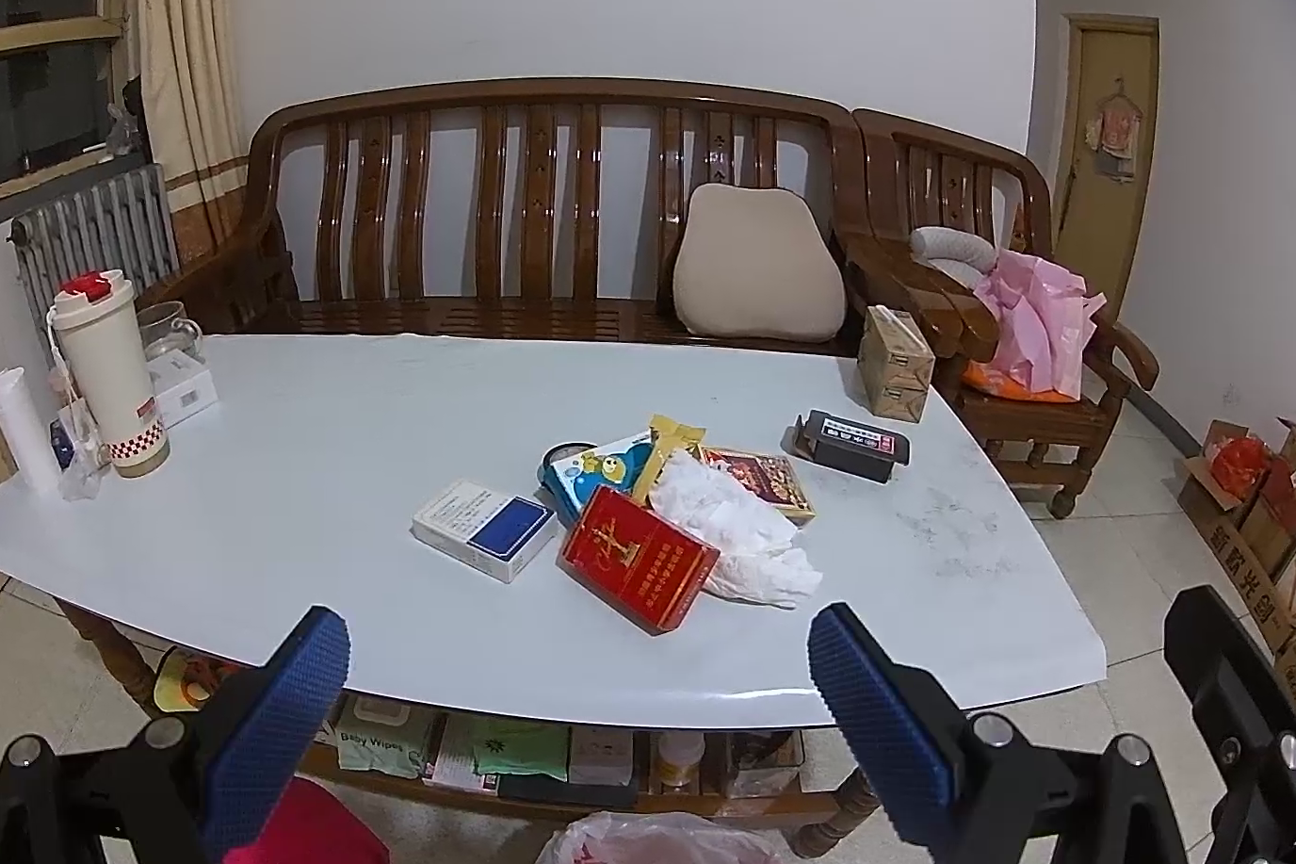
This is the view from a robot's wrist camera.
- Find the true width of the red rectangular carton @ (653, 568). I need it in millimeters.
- about 59 mm
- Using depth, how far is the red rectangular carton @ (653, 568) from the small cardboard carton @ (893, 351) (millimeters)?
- about 361 mm
